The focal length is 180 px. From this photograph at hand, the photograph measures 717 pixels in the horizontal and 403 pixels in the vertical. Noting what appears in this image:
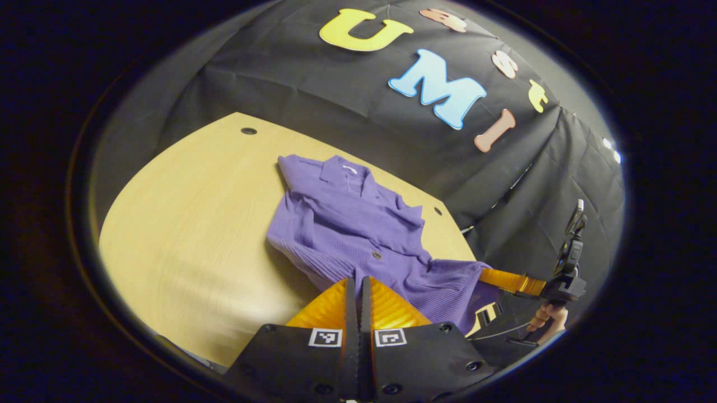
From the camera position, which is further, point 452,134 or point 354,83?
point 452,134

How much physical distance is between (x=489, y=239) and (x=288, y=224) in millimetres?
1098

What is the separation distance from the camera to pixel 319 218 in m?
0.355

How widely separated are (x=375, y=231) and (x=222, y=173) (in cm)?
40.0

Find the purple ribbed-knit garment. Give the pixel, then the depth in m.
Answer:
(347,224), 0.365 m

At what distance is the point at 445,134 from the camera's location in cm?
71.4

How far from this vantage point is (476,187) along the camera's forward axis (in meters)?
0.854

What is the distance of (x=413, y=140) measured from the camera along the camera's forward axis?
74.8cm

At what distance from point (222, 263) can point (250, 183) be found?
22.3 centimetres

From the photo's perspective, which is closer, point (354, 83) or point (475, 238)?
point (354, 83)

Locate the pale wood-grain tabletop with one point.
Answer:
(190, 240)

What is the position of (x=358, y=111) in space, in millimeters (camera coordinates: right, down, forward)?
(-1, -445, 652)

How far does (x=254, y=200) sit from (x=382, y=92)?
26.19 inches

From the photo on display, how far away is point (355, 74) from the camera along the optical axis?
1.753 ft

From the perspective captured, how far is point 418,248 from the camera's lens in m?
0.437

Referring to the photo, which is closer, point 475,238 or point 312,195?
point 312,195

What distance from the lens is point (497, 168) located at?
2.451 ft

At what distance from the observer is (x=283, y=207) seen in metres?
0.340

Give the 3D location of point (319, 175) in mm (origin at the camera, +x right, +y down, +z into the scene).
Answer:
(-115, -97, 499)
